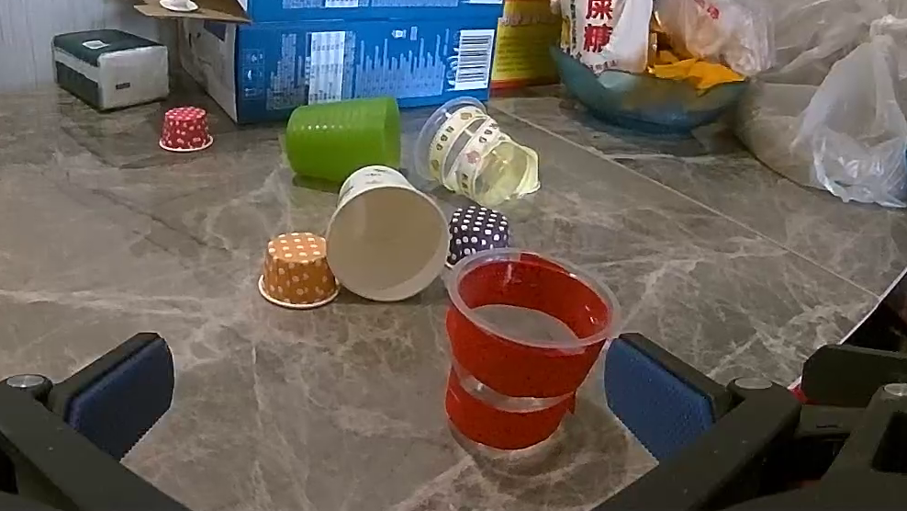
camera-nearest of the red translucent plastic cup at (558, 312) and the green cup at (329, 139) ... red translucent plastic cup
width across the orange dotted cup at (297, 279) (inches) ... 1.6
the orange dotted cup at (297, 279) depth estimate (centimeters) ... 38.5
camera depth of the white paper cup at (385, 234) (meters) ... 0.390
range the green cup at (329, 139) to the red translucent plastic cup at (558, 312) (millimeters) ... 267
